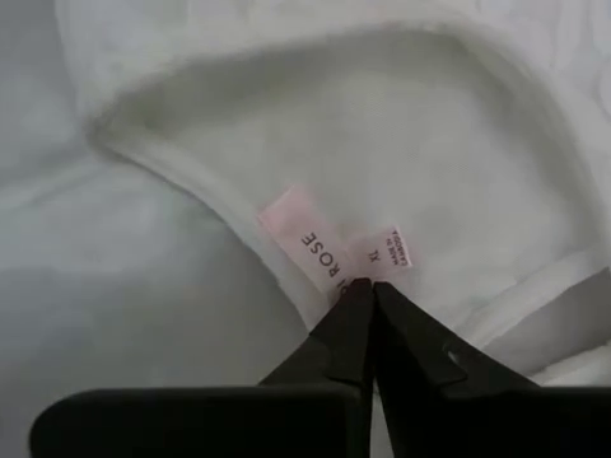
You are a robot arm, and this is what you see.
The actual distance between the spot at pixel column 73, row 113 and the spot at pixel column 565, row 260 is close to 132 millimeters.
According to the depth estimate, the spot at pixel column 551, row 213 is 111 millimeters from the camera.
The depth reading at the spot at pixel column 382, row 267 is 107 millimeters.
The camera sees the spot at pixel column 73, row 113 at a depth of 97 millimeters.
